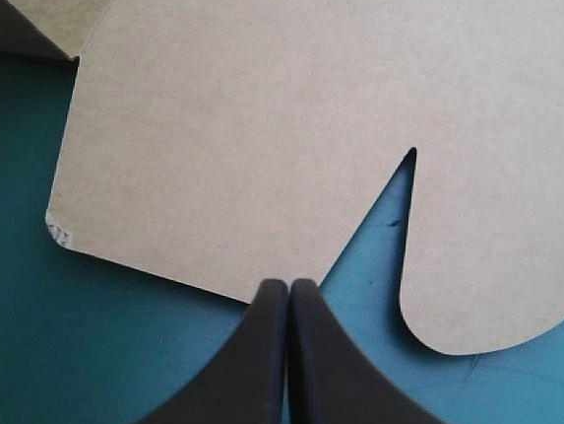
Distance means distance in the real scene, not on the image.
How far do you reckon pixel (80,307) is from pixel (17,368)? Tell me briefly. Roughly 33mm.
Calculate the distance from pixel (311,297) to pixel (513,390). Tell me briefly. About 133mm apart.
Who's closer to the camera, pixel (513,390) or pixel (311,297)? Tell me briefly. Pixel (311,297), I think.
what is distance of pixel (338,382) to the camera
Tell me briefly. That's 77mm.
What depth does the camera see pixel (530,382) at? Tell me briefly. I'd estimate 198mm.
